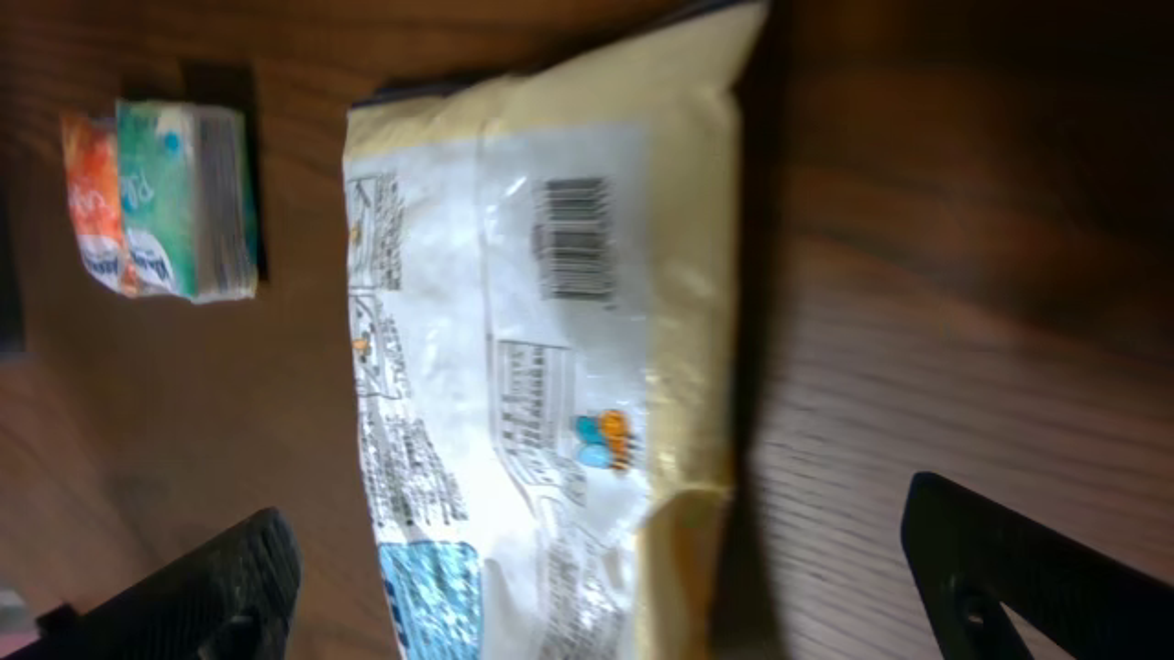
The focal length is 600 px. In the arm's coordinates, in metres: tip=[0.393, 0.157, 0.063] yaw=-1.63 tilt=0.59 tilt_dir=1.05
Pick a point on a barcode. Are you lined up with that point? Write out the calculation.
Barcode: pixel (573, 228)
Where the gripper would land: (670, 467)
Offset right in the image ≈ -0.023 m
Offset up in the image ≈ 0.049 m
Image right, in the arm's axes = (cos(yaw), sin(yaw)) = (cos(-1.63), sin(-1.63)) = (-0.059, -0.998)
Image up, in the arm's axes = (-sin(yaw), cos(yaw)) = (0.998, -0.059)
Move = offset right × image right + offset up × image up = -0.023 × (-0.059, -0.998) + 0.049 × (0.998, -0.059) = (0.050, 0.020) m
New position = tip + move = (0.393, 0.157) + (0.050, 0.020) = (0.443, 0.177) m
Distance to move = √(0.050² + 0.020²) = 0.054 m
Lined up (within 0.02 m)? 0.054 ≥ 0.02, so no
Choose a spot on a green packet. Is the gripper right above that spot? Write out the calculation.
Green packet: pixel (186, 186)
Where the gripper would land: (670, 467)
Offset right in the image ≈ -0.195 m
Offset up in the image ≈ 0.063 m
Image right, in the arm's axes = (cos(yaw), sin(yaw)) = (cos(-1.63), sin(-1.63)) = (-0.059, -0.998)
Image up, in the arm's axes = (-sin(yaw), cos(yaw)) = (0.998, -0.059)
Move = offset right × image right + offset up × image up = -0.195 × (-0.059, -0.998) + 0.063 × (0.998, -0.059) = (0.074, 0.191) m
New position = tip + move = (0.393, 0.157) + (0.074, 0.191) = (0.467, 0.348) m
Distance to move = √(0.074² + 0.191²) = 0.205 m
Lined up (within 0.02 m)? 0.205 ≥ 0.02, so no
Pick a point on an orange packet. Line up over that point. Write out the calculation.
Orange packet: pixel (87, 134)
Where the gripper would land: (670, 467)
Offset right in the image ≈ -0.267 m
Offset up in the image ≈ 0.084 m
Image right, in the arm's axes = (cos(yaw), sin(yaw)) = (cos(-1.63), sin(-1.63)) = (-0.059, -0.998)
Image up, in the arm's axes = (-sin(yaw), cos(yaw)) = (0.998, -0.059)
Move = offset right × image right + offset up × image up = -0.267 × (-0.059, -0.998) + 0.084 × (0.998, -0.059) = (0.100, 0.262) m
New position = tip + move = (0.393, 0.157) + (0.100, 0.262) = (0.493, 0.419) m
Distance to move = √(0.100² + 0.262²) = 0.280 m
Lined up to begin with (within 0.02 m)? 0.280 ≥ 0.02, so no
